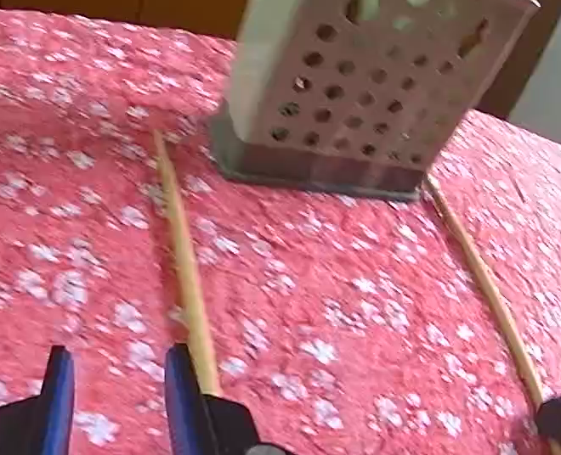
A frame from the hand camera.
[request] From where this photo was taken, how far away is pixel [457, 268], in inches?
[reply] 11.4 in
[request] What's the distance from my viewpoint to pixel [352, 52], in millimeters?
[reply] 227 mm
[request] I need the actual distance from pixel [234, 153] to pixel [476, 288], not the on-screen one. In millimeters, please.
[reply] 156 mm
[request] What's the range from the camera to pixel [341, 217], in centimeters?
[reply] 28.0 cm
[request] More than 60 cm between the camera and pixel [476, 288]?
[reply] No
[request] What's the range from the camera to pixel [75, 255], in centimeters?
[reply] 19.2 cm
